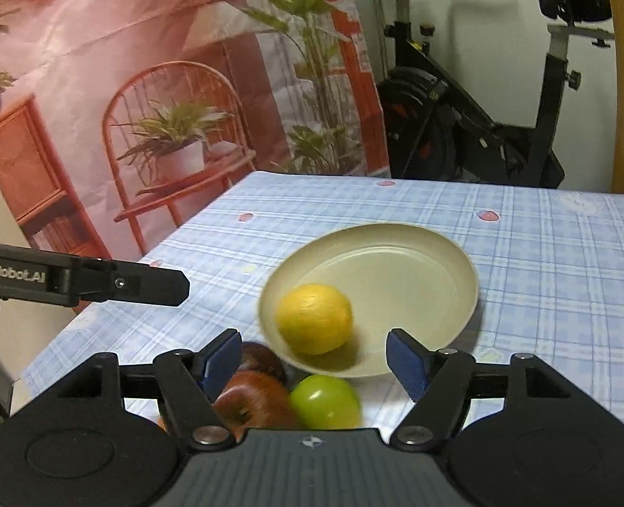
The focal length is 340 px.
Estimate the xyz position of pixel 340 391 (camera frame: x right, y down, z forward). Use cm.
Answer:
(1.8, 8.6, 20.6)

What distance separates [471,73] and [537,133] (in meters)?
0.489

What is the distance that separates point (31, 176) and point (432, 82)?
124.5cm

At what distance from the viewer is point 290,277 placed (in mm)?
365

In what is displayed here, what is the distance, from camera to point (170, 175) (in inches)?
35.71

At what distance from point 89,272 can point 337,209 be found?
366mm

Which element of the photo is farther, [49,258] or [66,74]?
[66,74]

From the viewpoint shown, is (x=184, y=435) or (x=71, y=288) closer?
(x=184, y=435)

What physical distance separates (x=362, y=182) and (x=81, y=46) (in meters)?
0.787

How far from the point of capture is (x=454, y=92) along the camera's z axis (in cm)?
99.2

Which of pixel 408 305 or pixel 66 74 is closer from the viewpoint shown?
pixel 408 305

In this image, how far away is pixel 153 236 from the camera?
94.7cm

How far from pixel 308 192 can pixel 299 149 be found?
561 millimetres

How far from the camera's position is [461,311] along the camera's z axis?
0.880 feet

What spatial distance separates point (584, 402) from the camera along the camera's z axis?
0.171 ft

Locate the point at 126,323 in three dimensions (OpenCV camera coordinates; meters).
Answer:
(-0.230, 0.088, 0.386)

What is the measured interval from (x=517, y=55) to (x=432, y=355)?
1333mm

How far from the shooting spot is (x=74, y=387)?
0.215 feet

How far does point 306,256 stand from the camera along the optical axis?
37.7cm

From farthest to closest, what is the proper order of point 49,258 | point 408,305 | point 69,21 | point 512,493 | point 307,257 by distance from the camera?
point 69,21, point 307,257, point 408,305, point 49,258, point 512,493

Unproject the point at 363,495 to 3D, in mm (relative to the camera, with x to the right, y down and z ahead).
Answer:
(7, 34, 40)

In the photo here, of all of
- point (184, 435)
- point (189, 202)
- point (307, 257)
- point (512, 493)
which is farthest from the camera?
point (189, 202)

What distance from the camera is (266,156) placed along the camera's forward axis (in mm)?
1040
